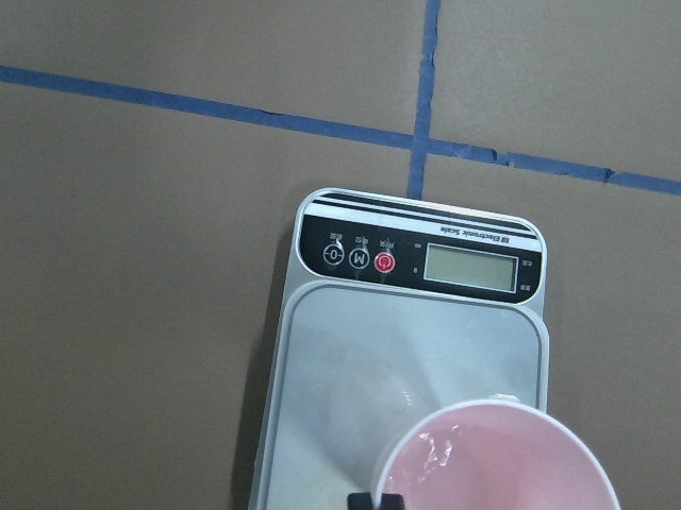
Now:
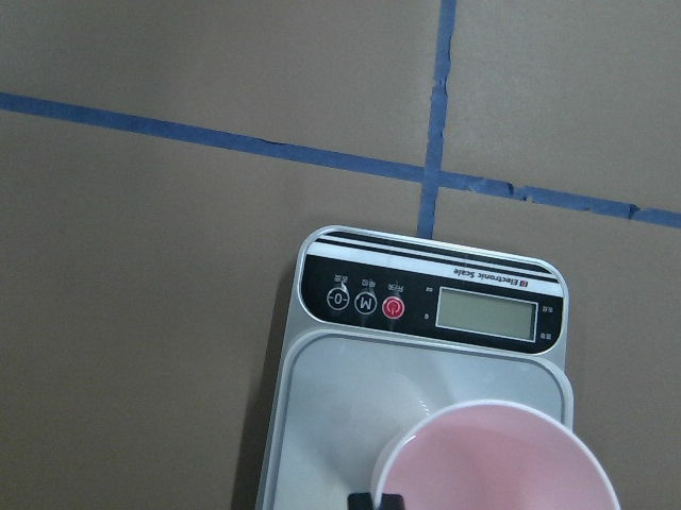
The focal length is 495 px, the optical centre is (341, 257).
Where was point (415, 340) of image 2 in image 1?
[405, 291]
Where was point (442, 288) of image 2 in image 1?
[429, 244]
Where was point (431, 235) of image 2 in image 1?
[420, 197]
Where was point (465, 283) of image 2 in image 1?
[451, 239]
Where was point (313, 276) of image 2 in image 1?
[310, 234]
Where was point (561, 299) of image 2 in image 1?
[540, 253]
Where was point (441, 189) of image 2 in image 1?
[429, 155]
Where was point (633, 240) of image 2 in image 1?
[608, 202]
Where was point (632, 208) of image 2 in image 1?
[607, 172]
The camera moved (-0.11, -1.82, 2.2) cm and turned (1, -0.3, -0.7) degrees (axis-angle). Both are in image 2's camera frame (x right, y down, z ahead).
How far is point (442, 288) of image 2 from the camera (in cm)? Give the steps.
In image 1: (429, 244)
Lens distortion: small
With the camera's turn undone = (429, 244) rotated by (-1, 0.3, 0.7) degrees = (432, 254)
Parallax in y = 254 - 288 = -34 px
Pixels from centre = 254 - 257 = -3 px
Depth = (focal length * move down - pixels from centre * move ahead) / parallax = (495 * (-1.82) - (-3) * 2.2) / (-34) = (-900.9 - (-6.6)) / (-34) = -894.3 / (-34) = 26.3 cm
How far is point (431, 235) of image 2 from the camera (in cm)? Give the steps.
In image 1: (420, 197)
Lens distortion: small
With the camera's turn undone = (420, 197) rotated by (-1, 0.3, 0.7) degrees = (423, 207)
Parallax in y = 207 - 235 = -28 px
Pixels from centre = 207 - 257 = -50 px
Depth = (focal length * move down - pixels from centre * move ahead) / parallax = (495 * (-1.82) - (-50) * 2.2) / (-28) = (-900.9 - (-110)) / (-28) = -790.9 / (-28) = 28.2 cm
